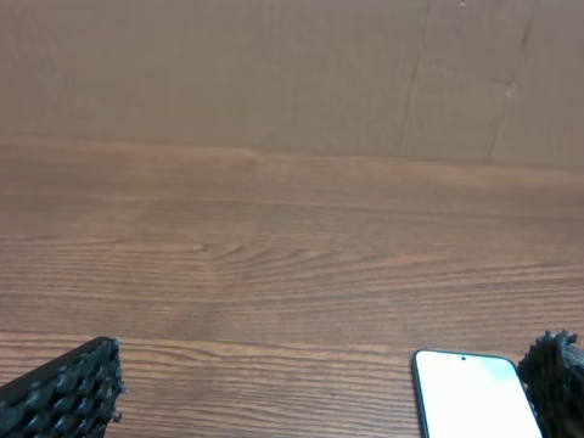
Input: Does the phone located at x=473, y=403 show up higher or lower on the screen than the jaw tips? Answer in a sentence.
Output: In the shot, the phone located at x=473, y=403 appears lower than the jaw tips.
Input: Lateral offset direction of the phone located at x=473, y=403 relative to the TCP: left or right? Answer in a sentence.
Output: Compared with the jaws, the phone located at x=473, y=403 is off to the right.
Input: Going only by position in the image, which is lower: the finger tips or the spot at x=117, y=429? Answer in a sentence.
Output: In the image, the spot at x=117, y=429 appears lower than the finger tips.
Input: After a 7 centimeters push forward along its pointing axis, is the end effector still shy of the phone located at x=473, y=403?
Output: yes
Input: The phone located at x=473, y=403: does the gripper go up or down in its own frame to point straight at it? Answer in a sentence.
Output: To aim directly at the phone located at x=473, y=403, the end effector must shift, in its own frame, down.
